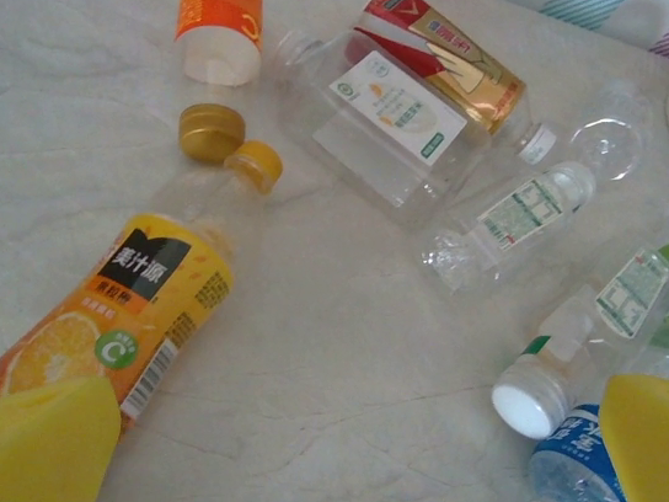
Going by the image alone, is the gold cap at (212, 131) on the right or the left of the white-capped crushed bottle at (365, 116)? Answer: Left.
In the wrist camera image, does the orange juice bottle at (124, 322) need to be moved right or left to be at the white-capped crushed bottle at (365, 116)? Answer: Right.
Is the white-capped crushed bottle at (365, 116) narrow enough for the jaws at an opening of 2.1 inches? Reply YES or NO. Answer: NO.
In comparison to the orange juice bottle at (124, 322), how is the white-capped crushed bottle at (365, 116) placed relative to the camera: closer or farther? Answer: Farther.
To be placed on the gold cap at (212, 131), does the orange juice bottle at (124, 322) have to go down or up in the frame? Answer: Up.
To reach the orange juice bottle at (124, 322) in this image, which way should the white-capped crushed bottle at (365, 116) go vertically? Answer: Down.
